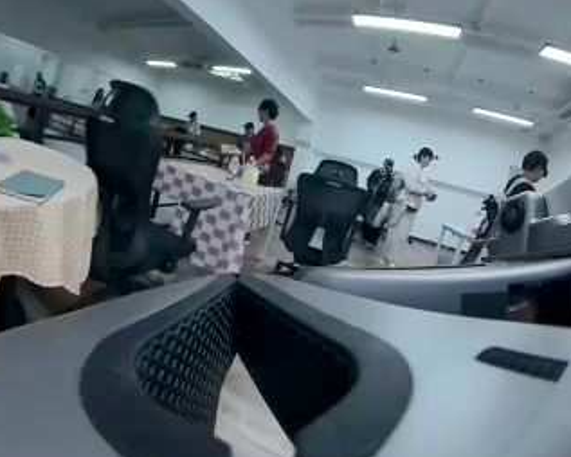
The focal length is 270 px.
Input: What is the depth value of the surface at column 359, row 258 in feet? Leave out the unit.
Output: 13.2
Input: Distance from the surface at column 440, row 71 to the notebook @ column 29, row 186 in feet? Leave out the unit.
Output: 20.0
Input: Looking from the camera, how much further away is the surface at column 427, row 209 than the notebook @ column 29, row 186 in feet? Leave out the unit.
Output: 17.6
